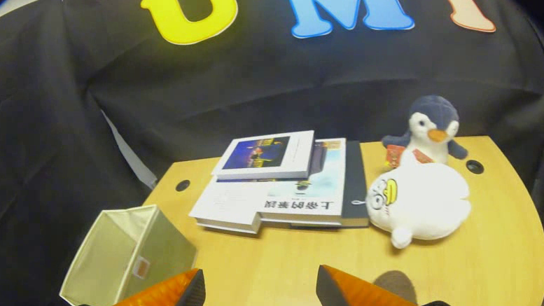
- From the camera, how far is the spot at pixel (x=221, y=260)?
- 41.6 cm
- Guess how far the spot at pixel (x=366, y=276) is from the lens.
- 30.5 cm
- how far away is the spot at pixel (x=173, y=85) from the camera in this shot
- 74.3 cm
- So how far away from us is the spot at pixel (x=108, y=277) in this picture?
- 34.6 cm
- the spot at pixel (x=260, y=181) further than 30 cm from cam
- yes
- Quick one: depth of the spot at pixel (x=339, y=76)?
- 60.0 cm
- Would you say the spot at pixel (x=345, y=106) lies more than 100 cm from where the camera is?
- no
